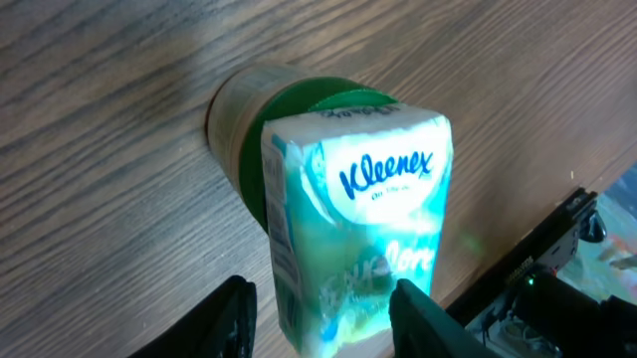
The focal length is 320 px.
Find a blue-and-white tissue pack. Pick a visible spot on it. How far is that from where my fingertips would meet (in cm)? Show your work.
Where the fingertips would meet: at (316, 294), depth ≈ 9.5 cm
Blue-and-white tissue pack: at (356, 160), depth ≈ 7.8 cm
Forward = object depth - fingertip depth = 7.8 - 9.5 = -1.7 cm
Right of the fingertips ≈ 1.0 cm
Down from the fingertips ≈ -3.8 cm
Distance = sqrt(forward^2 + right^2 + down^2) = sqrt((-1.7)^2 + 1.0^2 + (-3.8)^2) = 4.3 cm
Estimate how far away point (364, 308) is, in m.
0.099
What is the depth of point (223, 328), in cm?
7.4
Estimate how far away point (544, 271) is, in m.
0.365
